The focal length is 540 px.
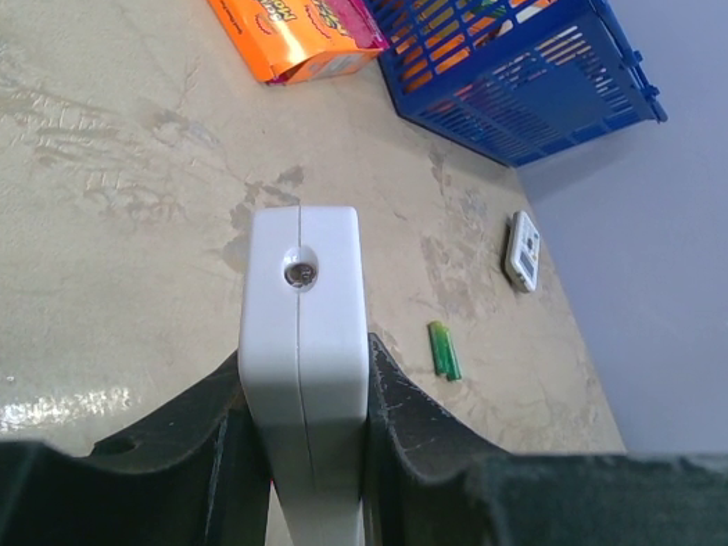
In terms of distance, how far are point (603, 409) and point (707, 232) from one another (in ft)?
0.891

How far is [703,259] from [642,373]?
0.174 metres

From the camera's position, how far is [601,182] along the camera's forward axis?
79.7 cm

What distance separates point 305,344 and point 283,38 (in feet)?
1.101

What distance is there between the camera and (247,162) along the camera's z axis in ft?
1.106

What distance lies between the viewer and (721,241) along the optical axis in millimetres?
710

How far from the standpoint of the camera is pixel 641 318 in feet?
2.506

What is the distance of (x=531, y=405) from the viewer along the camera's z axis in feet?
1.791

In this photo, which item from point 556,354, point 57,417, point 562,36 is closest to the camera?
point 57,417

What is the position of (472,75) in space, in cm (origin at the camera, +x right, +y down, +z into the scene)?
(10.0, -18.2, 49.5)

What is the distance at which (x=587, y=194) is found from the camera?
80.8cm

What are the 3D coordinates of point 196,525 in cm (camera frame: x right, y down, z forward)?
(-1.9, 2.9, 6.3)

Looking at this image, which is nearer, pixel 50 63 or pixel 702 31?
pixel 50 63

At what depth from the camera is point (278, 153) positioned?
36.6 cm

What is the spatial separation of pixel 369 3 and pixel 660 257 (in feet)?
1.692

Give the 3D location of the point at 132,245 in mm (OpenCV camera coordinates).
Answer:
(-109, -13, 249)

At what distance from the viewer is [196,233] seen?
11.13 inches

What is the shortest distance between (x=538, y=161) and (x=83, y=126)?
734 mm

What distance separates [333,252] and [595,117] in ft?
2.200

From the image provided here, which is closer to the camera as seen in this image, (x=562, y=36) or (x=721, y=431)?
(x=562, y=36)

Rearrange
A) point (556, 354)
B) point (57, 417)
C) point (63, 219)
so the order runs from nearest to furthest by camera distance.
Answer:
point (57, 417) < point (63, 219) < point (556, 354)

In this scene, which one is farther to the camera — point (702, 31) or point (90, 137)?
point (702, 31)

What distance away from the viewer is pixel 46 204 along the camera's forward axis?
22.3 cm
